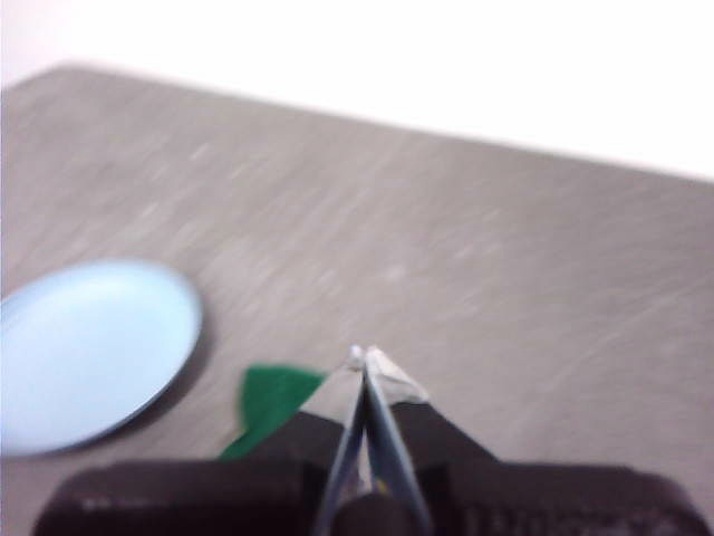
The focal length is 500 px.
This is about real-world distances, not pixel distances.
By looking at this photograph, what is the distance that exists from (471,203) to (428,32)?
0.256 meters

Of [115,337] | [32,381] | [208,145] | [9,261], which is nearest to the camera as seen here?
[32,381]

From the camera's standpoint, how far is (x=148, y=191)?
648 mm

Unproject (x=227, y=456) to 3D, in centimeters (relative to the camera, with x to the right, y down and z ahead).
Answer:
(-10.3, 14.1, 37.6)

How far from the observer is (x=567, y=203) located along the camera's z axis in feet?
2.144

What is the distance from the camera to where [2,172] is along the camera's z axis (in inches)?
26.39

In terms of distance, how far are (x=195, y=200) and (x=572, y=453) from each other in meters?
0.502

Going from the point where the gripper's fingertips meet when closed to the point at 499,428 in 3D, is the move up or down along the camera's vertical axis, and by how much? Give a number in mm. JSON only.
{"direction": "down", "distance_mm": 106}

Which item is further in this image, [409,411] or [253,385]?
[253,385]

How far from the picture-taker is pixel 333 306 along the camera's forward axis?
50.8 centimetres

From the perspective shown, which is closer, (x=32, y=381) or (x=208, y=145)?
(x=32, y=381)

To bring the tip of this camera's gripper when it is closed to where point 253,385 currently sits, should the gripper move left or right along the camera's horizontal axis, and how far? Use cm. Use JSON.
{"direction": "left", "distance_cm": 8.8}

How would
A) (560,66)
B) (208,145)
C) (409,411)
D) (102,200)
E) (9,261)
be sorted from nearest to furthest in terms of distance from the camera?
(409,411), (9,261), (102,200), (560,66), (208,145)

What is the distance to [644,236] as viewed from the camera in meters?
0.606

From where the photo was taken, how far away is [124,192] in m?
0.644

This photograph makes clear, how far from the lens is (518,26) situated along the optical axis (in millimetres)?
664

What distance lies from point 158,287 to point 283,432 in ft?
1.458

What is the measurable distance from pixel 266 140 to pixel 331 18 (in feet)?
0.658

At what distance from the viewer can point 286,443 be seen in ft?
0.274

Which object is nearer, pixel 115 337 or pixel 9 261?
pixel 115 337

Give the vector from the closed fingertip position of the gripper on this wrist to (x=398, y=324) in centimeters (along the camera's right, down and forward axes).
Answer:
(3.2, 3.1, 35.8)

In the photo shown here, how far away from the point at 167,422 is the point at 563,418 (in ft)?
1.062

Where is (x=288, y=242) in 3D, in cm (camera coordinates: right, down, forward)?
(-9.0, -2.7, 58.0)

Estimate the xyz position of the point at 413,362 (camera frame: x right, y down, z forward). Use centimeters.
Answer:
(4.3, 8.8, 45.9)

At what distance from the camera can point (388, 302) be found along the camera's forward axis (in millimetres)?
514

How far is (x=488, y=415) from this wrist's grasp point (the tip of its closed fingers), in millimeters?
319

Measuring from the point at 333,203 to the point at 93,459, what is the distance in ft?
1.248
